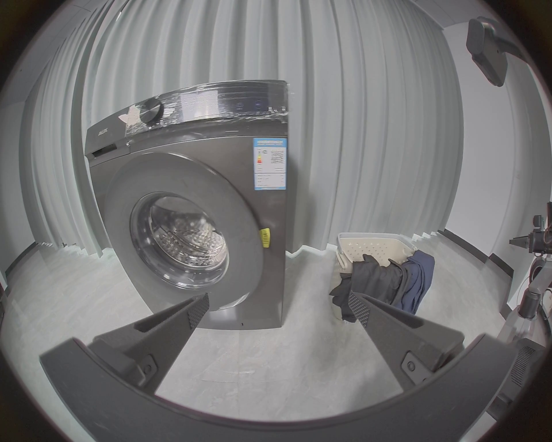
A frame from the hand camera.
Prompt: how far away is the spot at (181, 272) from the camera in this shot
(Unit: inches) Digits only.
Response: 17.3

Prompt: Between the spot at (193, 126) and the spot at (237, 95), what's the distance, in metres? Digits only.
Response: 0.106

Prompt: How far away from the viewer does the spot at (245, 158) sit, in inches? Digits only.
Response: 11.4

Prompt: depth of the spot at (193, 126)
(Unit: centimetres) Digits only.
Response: 24.6

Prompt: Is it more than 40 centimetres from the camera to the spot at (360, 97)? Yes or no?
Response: Yes

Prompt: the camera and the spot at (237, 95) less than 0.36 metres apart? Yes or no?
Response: Yes

